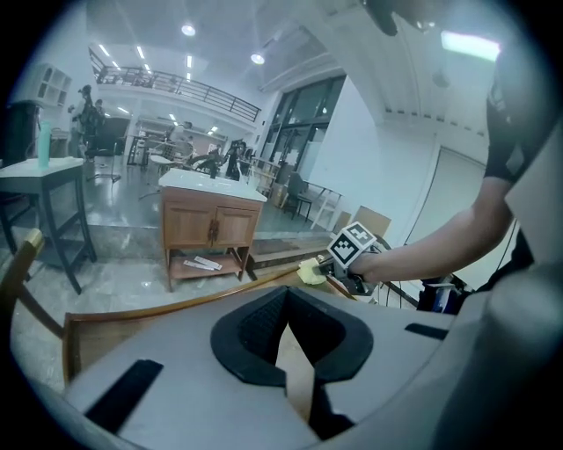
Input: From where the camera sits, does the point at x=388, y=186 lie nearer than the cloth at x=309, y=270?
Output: nope
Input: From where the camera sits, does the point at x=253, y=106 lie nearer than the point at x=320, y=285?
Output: nope
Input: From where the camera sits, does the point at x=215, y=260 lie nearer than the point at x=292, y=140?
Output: yep
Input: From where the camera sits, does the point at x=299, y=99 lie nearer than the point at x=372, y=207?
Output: nope
